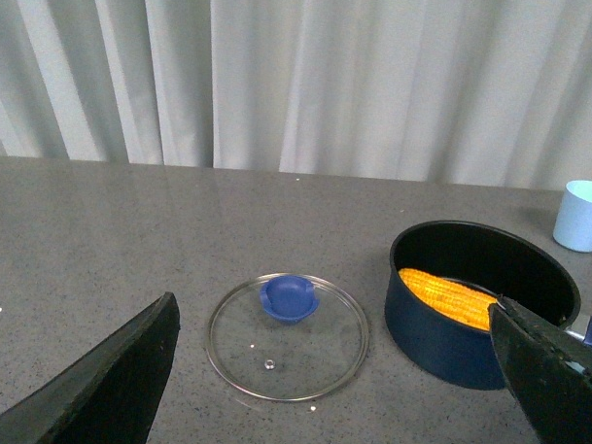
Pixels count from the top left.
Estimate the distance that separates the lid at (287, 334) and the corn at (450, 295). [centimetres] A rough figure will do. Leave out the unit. 17
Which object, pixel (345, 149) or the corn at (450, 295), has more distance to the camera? pixel (345, 149)
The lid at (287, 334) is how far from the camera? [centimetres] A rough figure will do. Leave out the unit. 40
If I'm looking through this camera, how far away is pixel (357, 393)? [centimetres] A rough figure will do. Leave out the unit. 35
